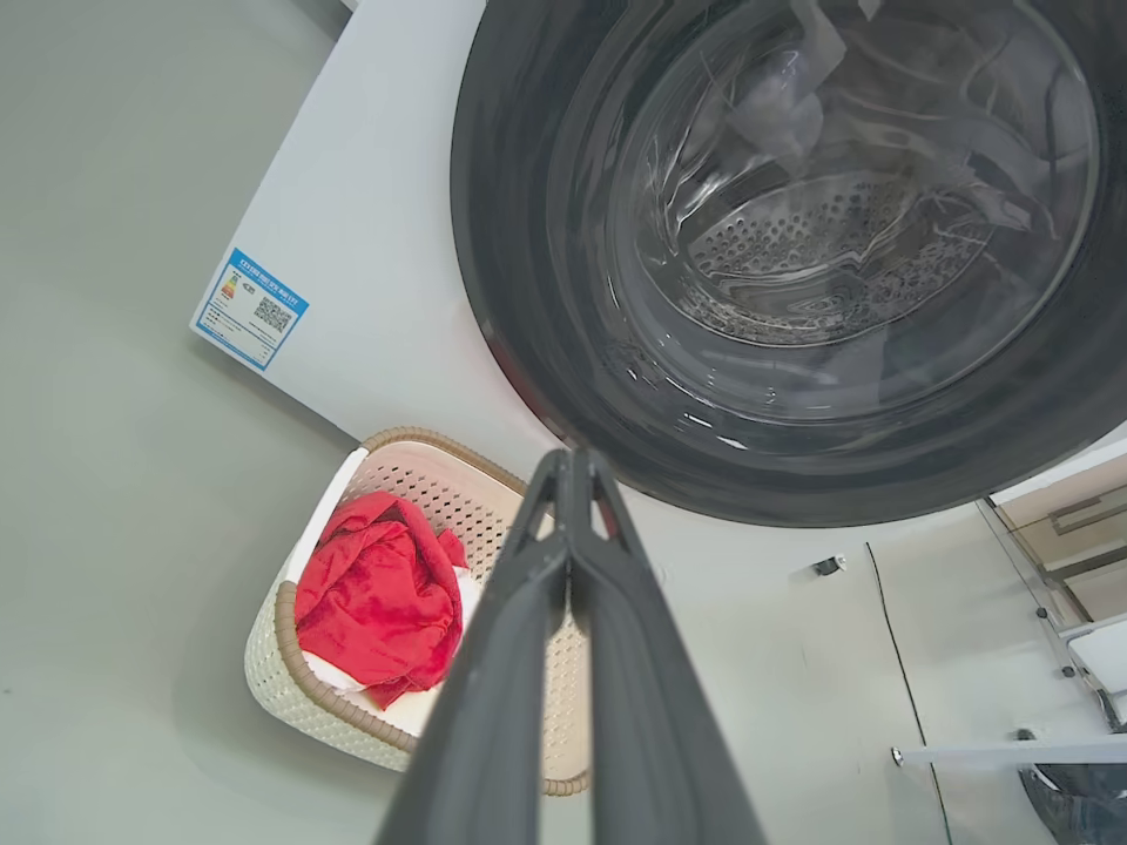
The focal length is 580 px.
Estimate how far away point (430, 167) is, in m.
0.374
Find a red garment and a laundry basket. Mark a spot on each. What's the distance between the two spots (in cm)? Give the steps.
Red garment: pixel (377, 590), depth ≈ 43.0 cm
Laundry basket: pixel (407, 461), depth ≈ 49.8 cm
Difference across the image ≈ 9.6 cm
Depth difference = 49.8 − 43.0 = 6.8 cm
Total distance = √(difference across the image² + depth difference²) = √(9.6² + 6.8²) = 11.8 cm
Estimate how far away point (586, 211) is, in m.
0.376
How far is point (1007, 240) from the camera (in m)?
0.363
